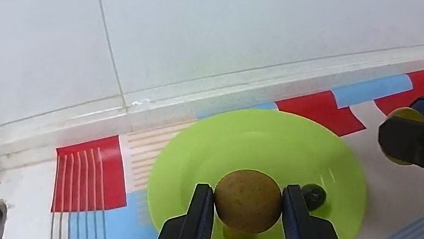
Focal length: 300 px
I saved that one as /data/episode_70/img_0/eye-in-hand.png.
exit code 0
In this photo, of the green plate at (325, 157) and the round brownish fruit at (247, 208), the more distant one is the green plate.
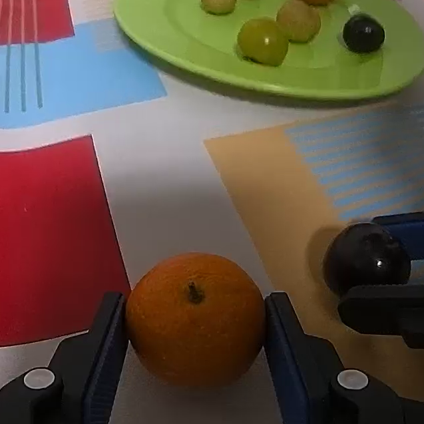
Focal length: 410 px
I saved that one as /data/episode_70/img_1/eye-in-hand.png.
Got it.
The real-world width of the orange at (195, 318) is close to 3.7 cm.
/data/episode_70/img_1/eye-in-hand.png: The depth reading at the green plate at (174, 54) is 20.3 cm.
